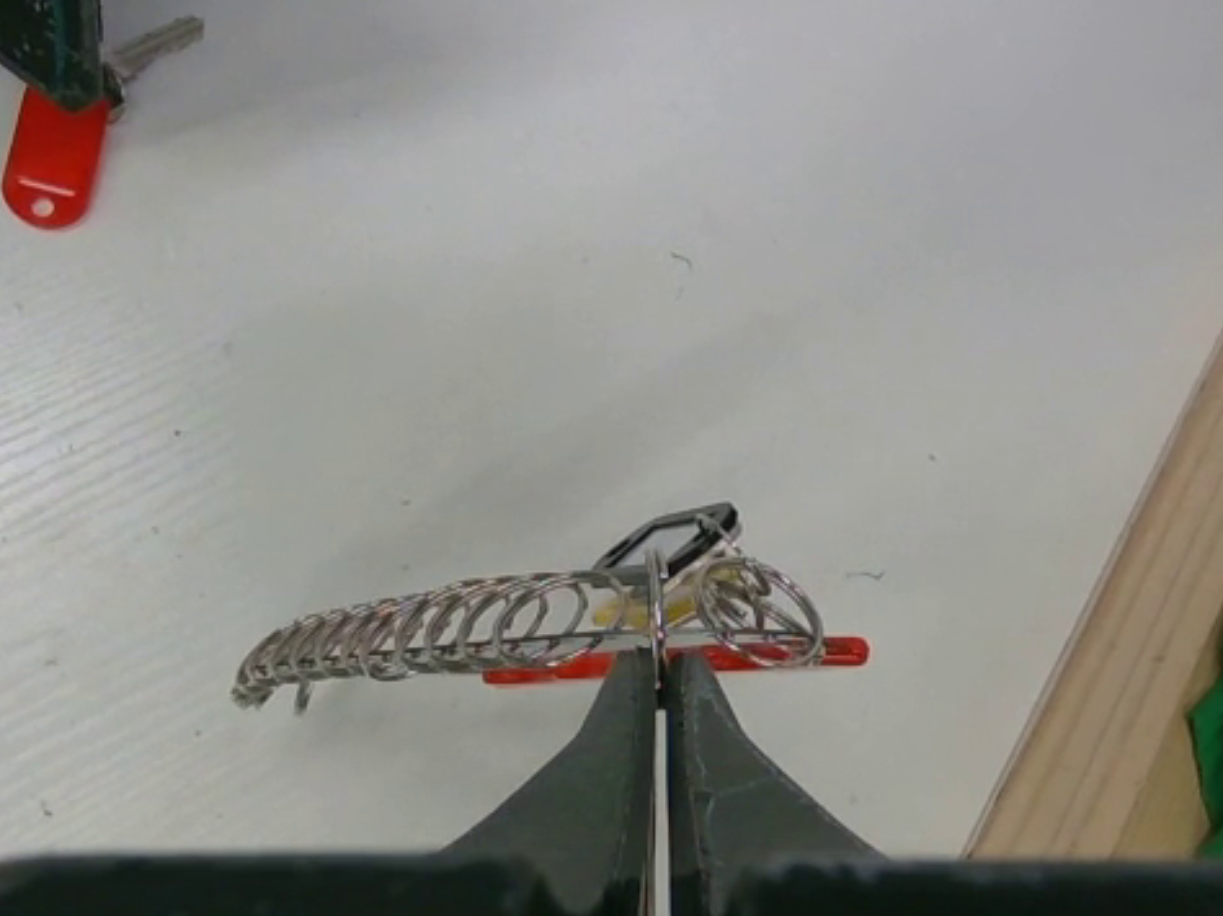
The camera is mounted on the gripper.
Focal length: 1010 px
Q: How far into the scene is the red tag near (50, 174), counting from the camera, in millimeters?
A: Approx. 284 millimeters.
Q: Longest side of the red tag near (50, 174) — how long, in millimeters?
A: Approx. 33 millimeters.
